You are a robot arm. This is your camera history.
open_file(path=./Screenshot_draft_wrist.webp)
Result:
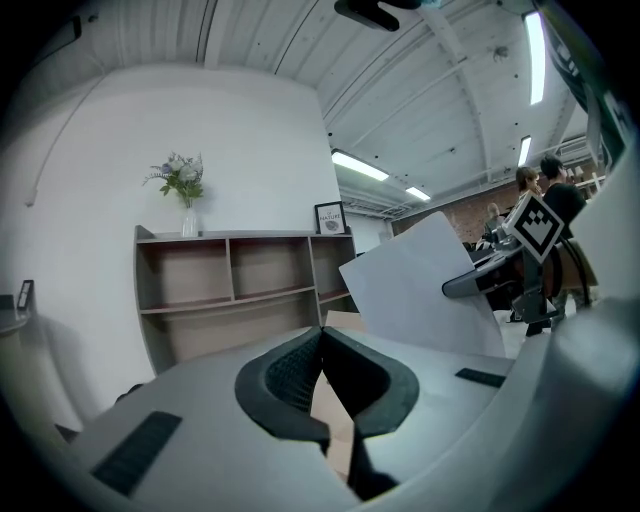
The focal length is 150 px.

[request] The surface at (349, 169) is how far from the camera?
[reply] Roughly 286.0 centimetres.
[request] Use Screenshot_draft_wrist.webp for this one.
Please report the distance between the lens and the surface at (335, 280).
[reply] It's roughly 85.4 centimetres from the lens.
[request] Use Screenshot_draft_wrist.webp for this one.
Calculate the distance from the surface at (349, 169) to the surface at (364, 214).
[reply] Roughly 265.4 centimetres in a straight line.
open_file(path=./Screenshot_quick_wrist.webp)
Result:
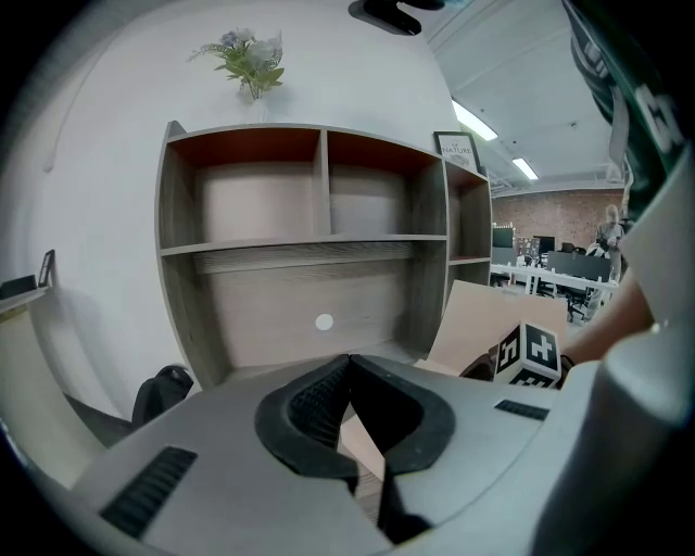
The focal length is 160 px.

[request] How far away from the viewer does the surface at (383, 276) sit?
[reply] Somewhere near 49.2 centimetres.
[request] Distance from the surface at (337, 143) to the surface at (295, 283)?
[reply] They're about 34.6 centimetres apart.
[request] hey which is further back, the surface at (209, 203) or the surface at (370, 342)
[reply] The surface at (370, 342) is more distant.
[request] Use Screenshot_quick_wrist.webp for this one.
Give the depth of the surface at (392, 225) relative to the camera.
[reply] The surface at (392, 225) sits about 48.0 centimetres away.
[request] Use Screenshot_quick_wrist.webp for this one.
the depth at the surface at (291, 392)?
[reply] It's about 6.2 centimetres away.
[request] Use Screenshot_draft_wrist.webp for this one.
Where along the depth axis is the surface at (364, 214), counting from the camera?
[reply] About 530.5 centimetres.
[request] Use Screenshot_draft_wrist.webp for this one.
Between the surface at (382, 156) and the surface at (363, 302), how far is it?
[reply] Roughly 326.7 centimetres in a straight line.
